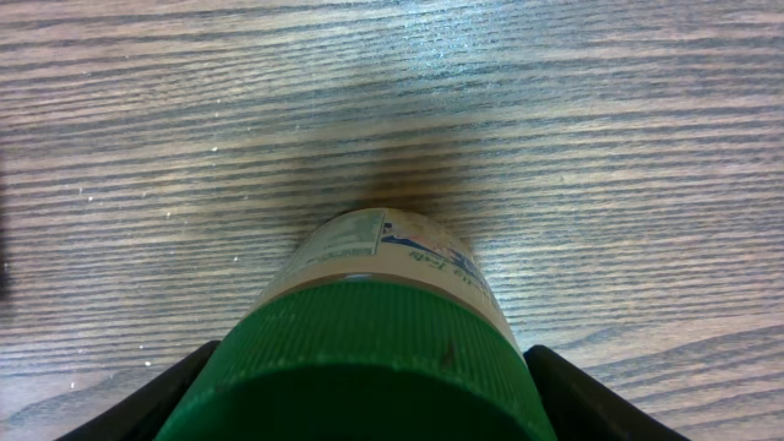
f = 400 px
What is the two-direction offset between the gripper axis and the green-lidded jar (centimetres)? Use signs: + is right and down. [-0.2, -3.2]
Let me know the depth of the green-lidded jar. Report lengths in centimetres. 5.4
